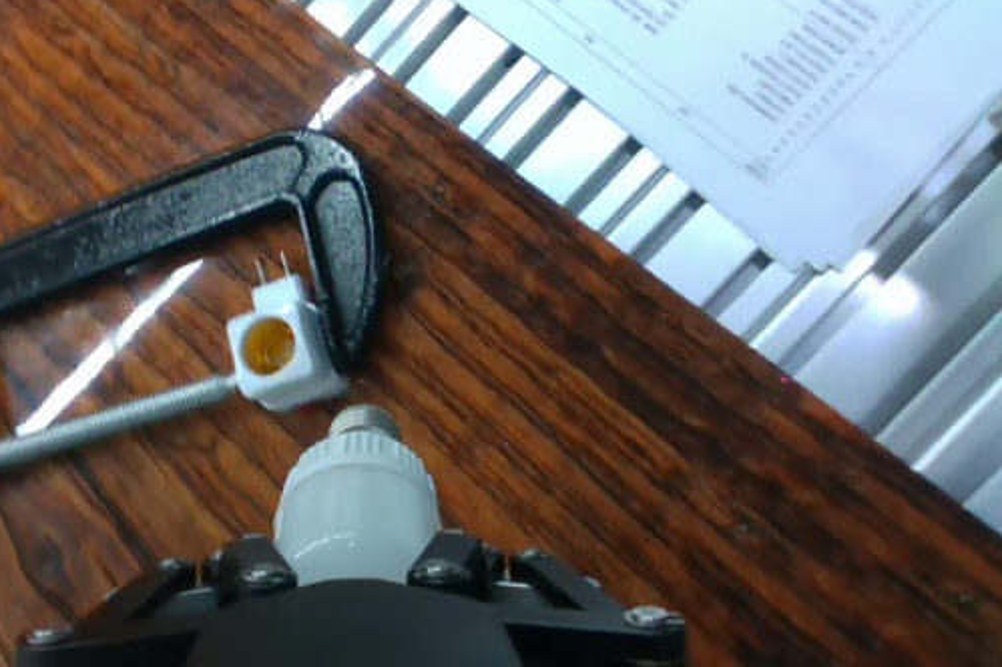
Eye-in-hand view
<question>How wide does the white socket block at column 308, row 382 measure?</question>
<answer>Approx. 0.044 m</answer>
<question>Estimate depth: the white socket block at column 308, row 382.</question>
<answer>Approx. 0.434 m</answer>
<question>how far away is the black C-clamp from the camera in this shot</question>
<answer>Approx. 0.478 m</answer>
